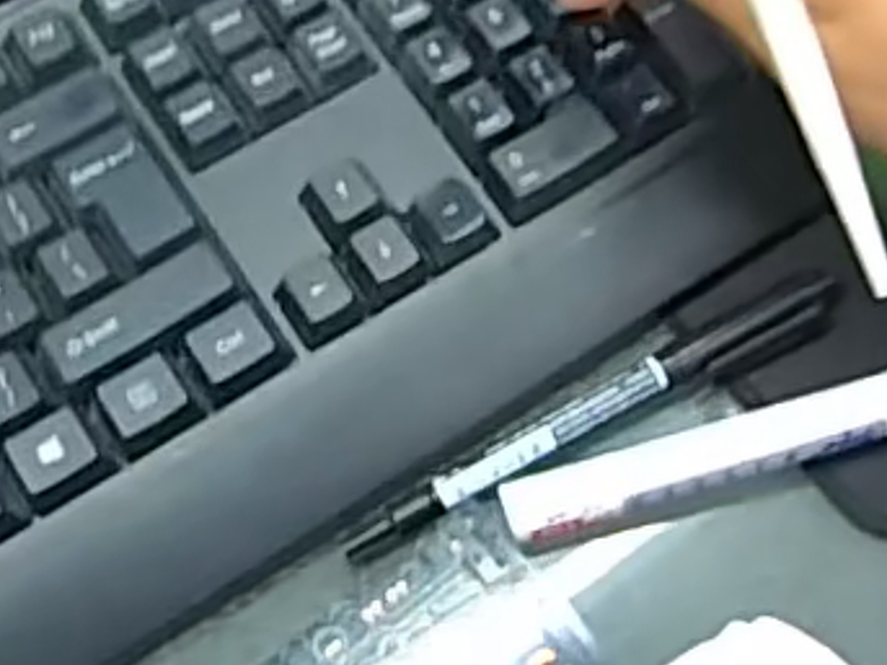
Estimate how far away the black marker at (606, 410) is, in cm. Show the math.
Opposite edges: (344, 544), (837, 286)
Actual span across the view ≈ 13.8 cm
Span in pixels = √((837 - 344)² + (544 - 286)²) = 556 px
Focal length ≈ 1440 px
Distance from the camera = focal length · actual span / span in pixels = 1440 · 13.8 / 556 = 35.7 cm
